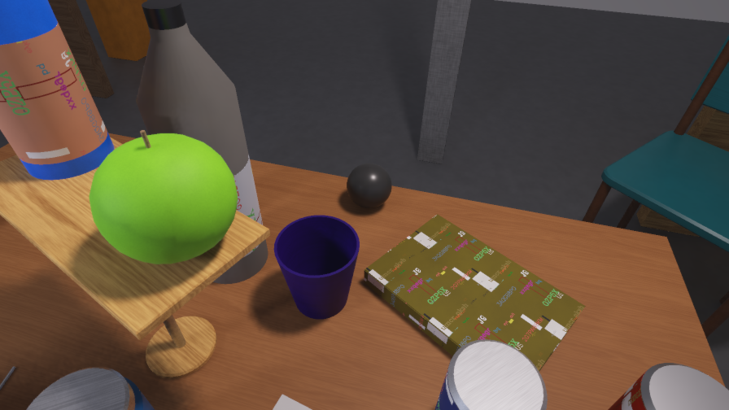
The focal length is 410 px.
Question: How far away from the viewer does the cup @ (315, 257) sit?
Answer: roughly 0.498 meters

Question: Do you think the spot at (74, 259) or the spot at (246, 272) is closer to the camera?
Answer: the spot at (74, 259)

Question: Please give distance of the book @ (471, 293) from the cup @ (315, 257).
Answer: roughly 0.189 meters

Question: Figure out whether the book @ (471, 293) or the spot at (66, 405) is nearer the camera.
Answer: the spot at (66, 405)

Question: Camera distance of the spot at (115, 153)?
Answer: roughly 0.229 meters

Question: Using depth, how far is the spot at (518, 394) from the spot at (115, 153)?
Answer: roughly 0.313 meters

